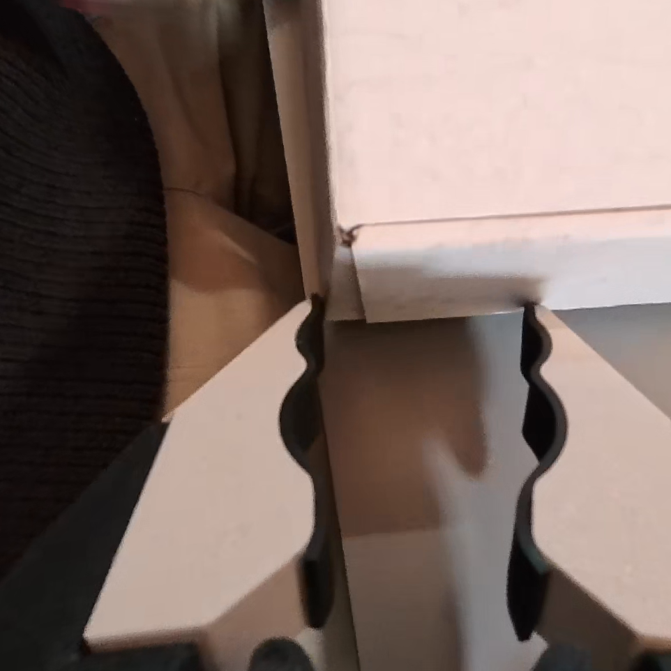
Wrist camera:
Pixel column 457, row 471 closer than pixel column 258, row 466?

No.

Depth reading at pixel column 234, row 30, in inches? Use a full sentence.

From where the picture was taken, pixel column 234, row 30 is about 12.3 inches away.

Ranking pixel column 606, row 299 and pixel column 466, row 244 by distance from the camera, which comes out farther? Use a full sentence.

Between pixel column 466, row 244 and pixel column 606, row 299, the one that lies farther from the camera is pixel column 606, row 299.

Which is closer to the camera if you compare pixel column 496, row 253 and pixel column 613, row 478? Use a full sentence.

Of pixel column 496, row 253 and pixel column 613, row 478, nearest the camera position is pixel column 613, row 478.

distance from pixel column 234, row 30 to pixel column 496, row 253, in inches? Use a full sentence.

Taking depth into account, pixel column 234, row 30 and pixel column 496, row 253 are 10.2 inches apart.

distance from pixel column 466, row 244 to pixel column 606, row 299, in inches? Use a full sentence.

The distance from pixel column 466, row 244 to pixel column 606, row 299 is 2.1 inches.

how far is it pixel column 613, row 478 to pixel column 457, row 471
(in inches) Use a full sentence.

Measured point to point, pixel column 613, row 478 and pixel column 457, row 471 are 3.3 inches apart.

